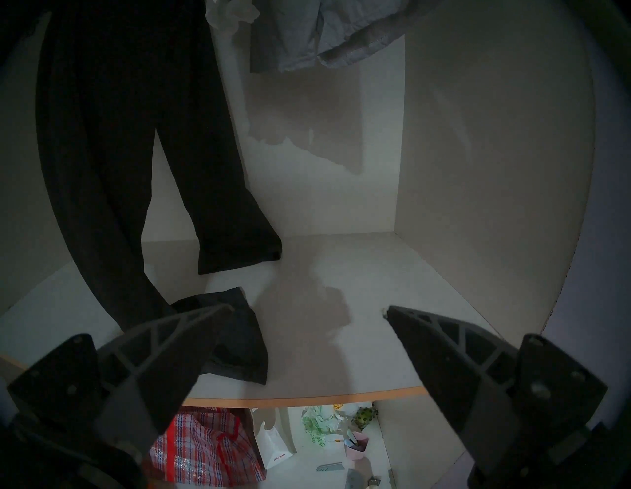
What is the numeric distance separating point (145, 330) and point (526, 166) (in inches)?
15.53

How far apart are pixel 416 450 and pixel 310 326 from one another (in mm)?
491

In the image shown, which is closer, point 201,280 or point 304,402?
point 304,402

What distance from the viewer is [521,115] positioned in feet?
0.82

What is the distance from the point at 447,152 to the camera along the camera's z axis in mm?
432

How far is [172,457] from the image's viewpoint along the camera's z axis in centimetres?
64.5

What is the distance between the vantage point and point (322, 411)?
2.743ft

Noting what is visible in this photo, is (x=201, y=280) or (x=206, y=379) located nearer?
(x=206, y=379)

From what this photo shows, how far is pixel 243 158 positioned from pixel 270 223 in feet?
0.64

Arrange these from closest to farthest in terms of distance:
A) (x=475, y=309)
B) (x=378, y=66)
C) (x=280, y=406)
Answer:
(x=280, y=406)
(x=475, y=309)
(x=378, y=66)

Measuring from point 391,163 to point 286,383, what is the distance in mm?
597

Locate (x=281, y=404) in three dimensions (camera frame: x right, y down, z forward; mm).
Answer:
(-33, 180, 247)

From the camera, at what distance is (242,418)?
2.559 ft

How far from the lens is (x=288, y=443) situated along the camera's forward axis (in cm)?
76.6

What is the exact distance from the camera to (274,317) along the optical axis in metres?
0.38

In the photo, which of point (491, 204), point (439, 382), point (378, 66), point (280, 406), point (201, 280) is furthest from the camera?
point (378, 66)

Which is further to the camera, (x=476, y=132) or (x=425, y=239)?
(x=425, y=239)

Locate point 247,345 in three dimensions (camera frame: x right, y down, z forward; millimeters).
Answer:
(-88, 142, 316)

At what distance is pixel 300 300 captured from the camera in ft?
1.38

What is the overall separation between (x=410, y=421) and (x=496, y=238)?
1.713 feet

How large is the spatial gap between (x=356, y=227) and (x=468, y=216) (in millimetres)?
358

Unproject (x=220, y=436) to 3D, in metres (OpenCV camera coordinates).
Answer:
(-0.282, 0.605, 0.645)

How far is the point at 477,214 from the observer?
365 millimetres
